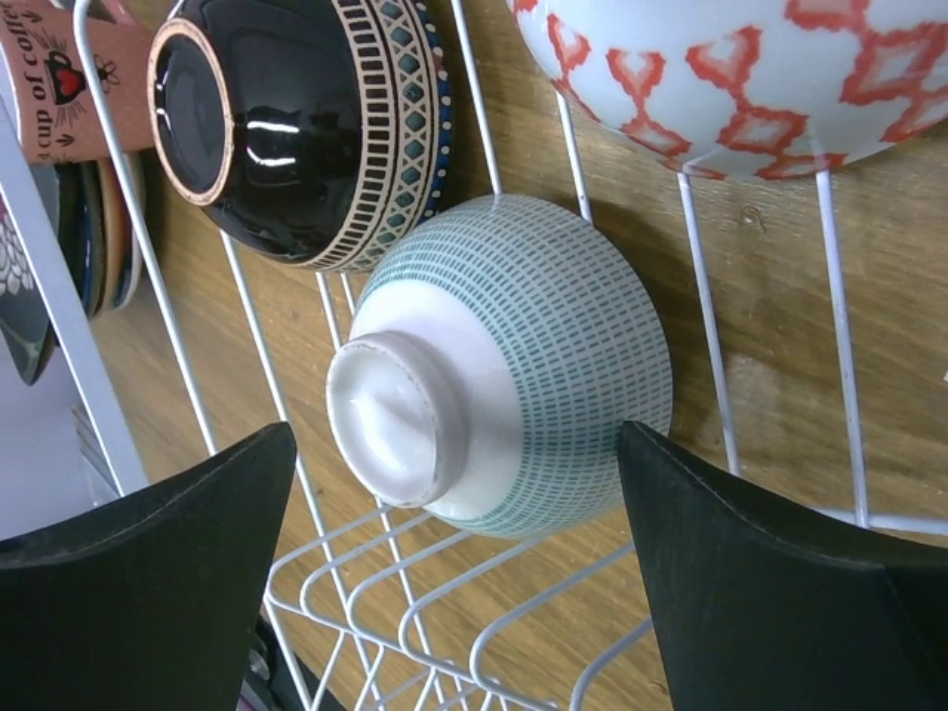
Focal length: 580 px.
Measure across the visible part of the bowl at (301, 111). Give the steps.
True size ≈ 9.3 cm
Edges: (154, 135), (449, 135)
Size in the image = 449 − 154 = 295 px
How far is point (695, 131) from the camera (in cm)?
10.5
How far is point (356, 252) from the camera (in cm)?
18.9
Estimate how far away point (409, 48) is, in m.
0.17
